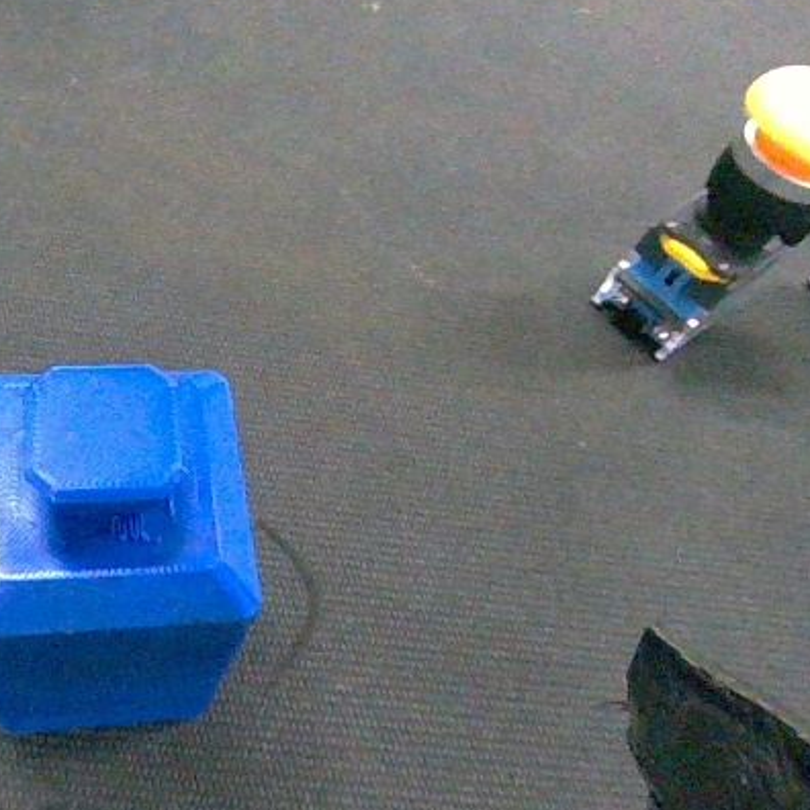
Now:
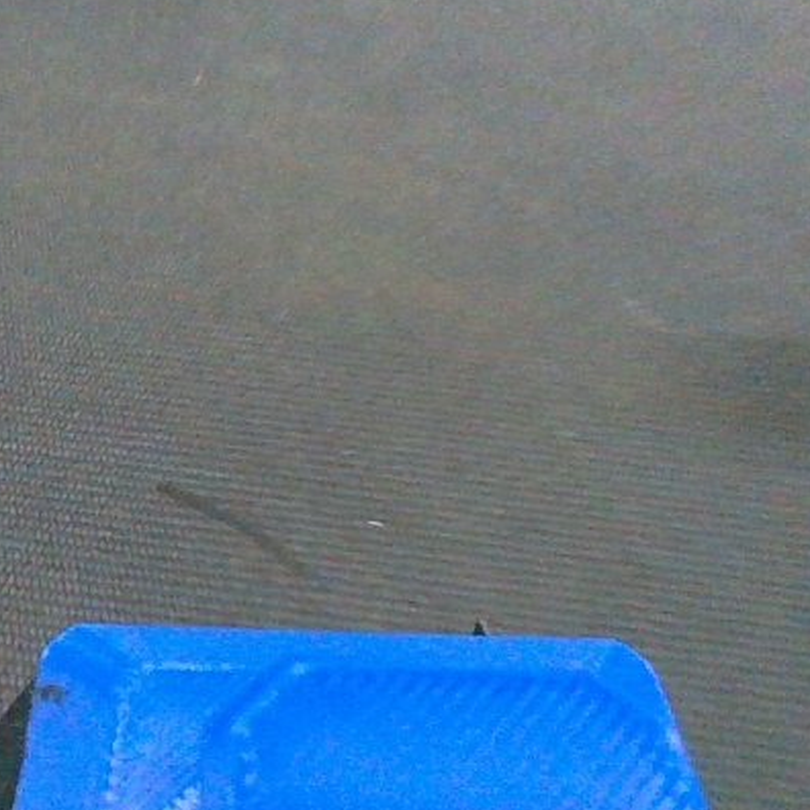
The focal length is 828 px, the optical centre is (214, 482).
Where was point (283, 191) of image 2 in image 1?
[141, 173]
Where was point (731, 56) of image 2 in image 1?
[515, 78]
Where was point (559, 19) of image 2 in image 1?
[381, 42]
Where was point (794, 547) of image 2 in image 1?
[514, 443]
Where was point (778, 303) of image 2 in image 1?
[527, 270]
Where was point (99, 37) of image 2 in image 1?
out of view
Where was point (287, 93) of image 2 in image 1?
[149, 93]
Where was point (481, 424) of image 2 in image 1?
[287, 353]
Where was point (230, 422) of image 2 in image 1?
[89, 349]
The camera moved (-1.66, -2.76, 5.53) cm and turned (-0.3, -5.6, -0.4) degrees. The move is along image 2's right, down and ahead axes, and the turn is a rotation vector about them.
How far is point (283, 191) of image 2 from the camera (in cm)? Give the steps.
Same point in image 1: (141, 173)
Lens distortion: small
With the camera's turn undone = (141, 173) rotated by (0.3, 5.6, 0.4) degrees = (224, 169)
Parallax in x = 224 - 283 = -59 px
Pixels from centre = 224 - 214 = 10 px
Depth = (focal length * move right - pixels from centre * move ahead) / parallax = (828 * (-1.66) - 10 * 5.53) / (-59) = (-1374.48 - 55.3) / (-59) = -1429.78 / (-59) = 24.2 cm
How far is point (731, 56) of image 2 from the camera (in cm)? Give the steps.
Same point in image 1: (515, 78)
Lens distortion: small
With the camera's turn undone = (515, 78) rotated by (0.3, 5.6, 0.4) degrees = (614, 58)
Parallax in x = 614 - 731 = -117 px
Pixels from centre = 614 - 214 = 400 px
Depth = (focal length * move right - pixels from centre * move ahead) / parallax = (828 * (-1.66) - 400 * 5.53) / (-117) = (-1374.48 - 2212) / (-117) = -3586.48 / (-117) = 30.7 cm
